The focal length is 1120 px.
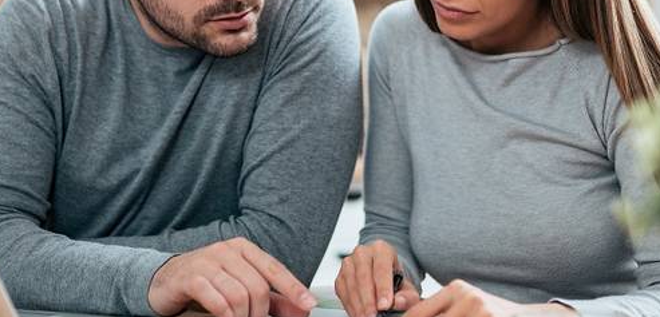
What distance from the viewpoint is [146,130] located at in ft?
4.99

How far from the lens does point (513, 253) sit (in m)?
1.38

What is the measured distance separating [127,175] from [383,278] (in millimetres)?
513

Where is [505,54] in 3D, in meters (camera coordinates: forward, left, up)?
(1.48, -0.23, 0.14)

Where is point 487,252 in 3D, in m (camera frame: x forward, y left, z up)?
(1.39, -0.20, -0.12)

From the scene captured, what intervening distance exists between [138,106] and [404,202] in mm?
383

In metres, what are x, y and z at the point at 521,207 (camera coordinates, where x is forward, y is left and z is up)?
(1.38, -0.23, -0.06)

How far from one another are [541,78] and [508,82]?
0.05 meters

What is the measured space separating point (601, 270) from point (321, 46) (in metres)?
0.46

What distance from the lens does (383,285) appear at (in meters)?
1.11

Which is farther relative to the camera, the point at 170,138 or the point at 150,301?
the point at 170,138

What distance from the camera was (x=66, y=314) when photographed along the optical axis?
46.7 inches

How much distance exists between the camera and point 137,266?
3.81 feet

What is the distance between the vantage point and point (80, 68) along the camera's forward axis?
1.48m

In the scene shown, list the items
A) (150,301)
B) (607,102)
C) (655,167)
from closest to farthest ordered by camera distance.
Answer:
(655,167) → (150,301) → (607,102)

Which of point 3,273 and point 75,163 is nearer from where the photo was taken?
point 3,273

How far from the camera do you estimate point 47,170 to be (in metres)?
1.44

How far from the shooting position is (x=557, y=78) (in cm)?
141

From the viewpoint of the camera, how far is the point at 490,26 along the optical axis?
140 cm

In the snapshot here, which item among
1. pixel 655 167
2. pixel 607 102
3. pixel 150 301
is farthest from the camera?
pixel 607 102

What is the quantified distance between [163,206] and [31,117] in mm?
221

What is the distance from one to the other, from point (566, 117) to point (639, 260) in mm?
212
